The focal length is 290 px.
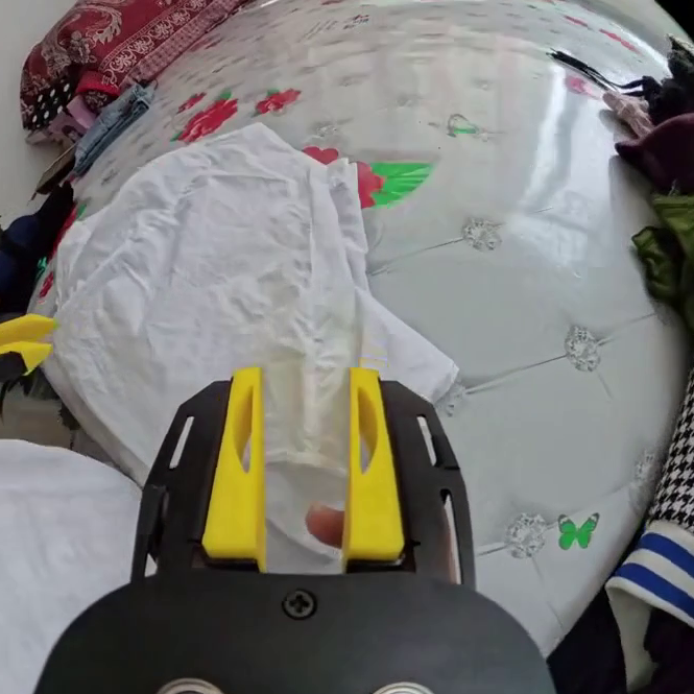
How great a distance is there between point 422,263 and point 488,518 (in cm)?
23.5

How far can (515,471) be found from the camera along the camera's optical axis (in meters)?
0.212

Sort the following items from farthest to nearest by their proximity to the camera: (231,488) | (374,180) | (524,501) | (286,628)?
(374,180)
(524,501)
(231,488)
(286,628)

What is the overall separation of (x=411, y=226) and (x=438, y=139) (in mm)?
158

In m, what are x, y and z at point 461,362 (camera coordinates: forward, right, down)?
(0.247, 0.100, 0.012)

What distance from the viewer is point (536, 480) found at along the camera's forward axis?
0.206m

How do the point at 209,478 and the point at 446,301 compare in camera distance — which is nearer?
the point at 209,478

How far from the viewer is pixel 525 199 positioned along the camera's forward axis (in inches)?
10.88

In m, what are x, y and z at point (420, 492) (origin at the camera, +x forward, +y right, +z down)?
(0.070, 0.020, 0.037)

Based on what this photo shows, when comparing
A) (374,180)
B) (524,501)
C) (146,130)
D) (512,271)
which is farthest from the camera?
(146,130)

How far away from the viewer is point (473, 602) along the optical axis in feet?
0.136

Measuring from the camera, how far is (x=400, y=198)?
309 millimetres

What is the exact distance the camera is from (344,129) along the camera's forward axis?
37.1 centimetres

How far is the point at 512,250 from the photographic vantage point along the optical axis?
26.3 cm

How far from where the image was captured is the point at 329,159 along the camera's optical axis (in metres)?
0.355

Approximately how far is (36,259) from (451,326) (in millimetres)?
1175

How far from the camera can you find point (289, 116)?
421mm

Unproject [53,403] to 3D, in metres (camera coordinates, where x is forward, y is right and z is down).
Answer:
(1.214, -1.855, 0.320)

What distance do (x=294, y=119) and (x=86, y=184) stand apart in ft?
2.918

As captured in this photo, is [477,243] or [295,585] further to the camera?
[477,243]

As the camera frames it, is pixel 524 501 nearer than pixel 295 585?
No

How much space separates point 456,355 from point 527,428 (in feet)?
0.287

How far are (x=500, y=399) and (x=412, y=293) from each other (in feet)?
0.399
